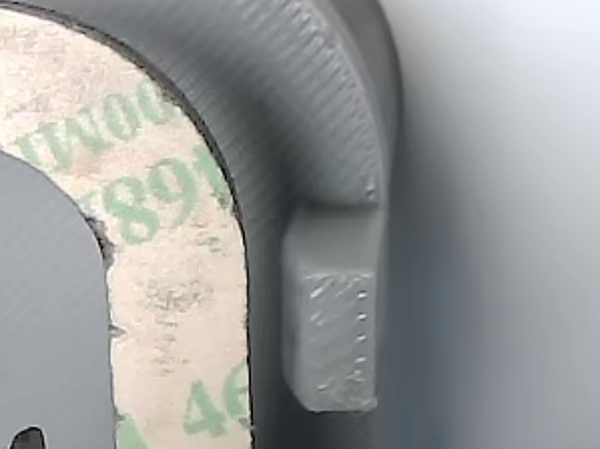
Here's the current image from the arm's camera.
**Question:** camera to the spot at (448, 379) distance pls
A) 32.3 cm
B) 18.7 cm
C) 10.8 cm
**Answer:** B) 18.7 cm

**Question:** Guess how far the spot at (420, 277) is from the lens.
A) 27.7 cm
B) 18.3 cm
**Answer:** B) 18.3 cm

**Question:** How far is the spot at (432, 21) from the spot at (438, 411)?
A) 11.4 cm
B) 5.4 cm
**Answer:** B) 5.4 cm

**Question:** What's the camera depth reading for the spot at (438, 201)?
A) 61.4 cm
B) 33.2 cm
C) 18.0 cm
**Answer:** C) 18.0 cm

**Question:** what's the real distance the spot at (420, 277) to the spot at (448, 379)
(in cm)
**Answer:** 1.5 cm

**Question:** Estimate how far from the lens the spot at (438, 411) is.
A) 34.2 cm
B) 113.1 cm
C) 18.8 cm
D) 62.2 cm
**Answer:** C) 18.8 cm

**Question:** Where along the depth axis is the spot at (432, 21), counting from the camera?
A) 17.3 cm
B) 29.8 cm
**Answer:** A) 17.3 cm

